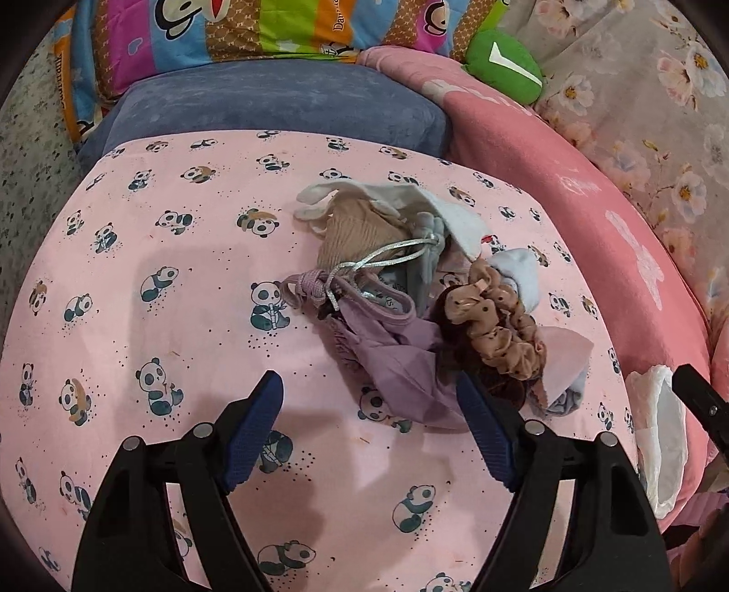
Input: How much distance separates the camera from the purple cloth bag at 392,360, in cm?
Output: 12.5 centimeters.
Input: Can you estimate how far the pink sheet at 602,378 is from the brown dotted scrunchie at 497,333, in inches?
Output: 9.1 inches.
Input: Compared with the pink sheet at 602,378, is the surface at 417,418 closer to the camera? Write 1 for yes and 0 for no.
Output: 1
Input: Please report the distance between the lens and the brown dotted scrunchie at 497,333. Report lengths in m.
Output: 0.118 meters.
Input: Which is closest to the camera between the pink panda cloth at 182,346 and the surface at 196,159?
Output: The pink panda cloth at 182,346.
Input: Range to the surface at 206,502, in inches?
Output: 1.7 inches.
